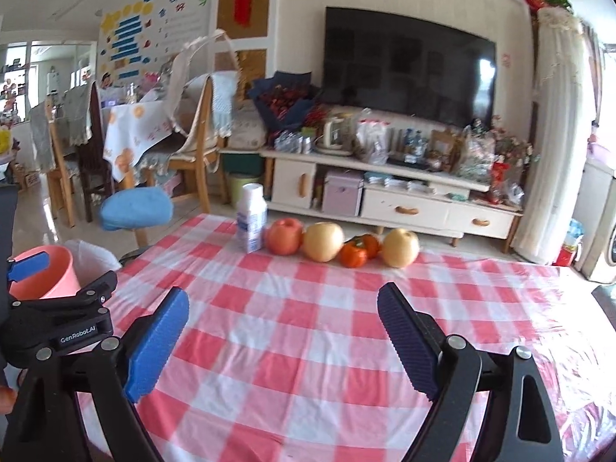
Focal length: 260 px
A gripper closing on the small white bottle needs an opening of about 5.7 cm.
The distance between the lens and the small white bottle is 49.7 cm.
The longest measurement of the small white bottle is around 14.0 cm.
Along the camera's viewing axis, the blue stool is 77.3 cm out.
